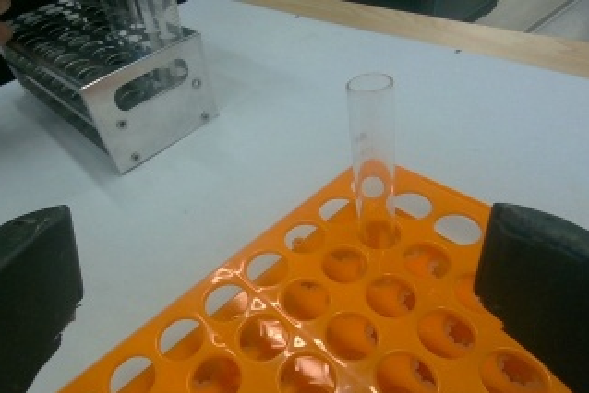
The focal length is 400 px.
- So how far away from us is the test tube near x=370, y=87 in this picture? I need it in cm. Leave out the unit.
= 12.9
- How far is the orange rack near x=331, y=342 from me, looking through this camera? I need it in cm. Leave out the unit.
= 14.4
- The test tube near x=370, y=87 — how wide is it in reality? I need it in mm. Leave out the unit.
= 14
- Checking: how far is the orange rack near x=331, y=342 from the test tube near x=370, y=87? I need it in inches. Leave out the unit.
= 3.5
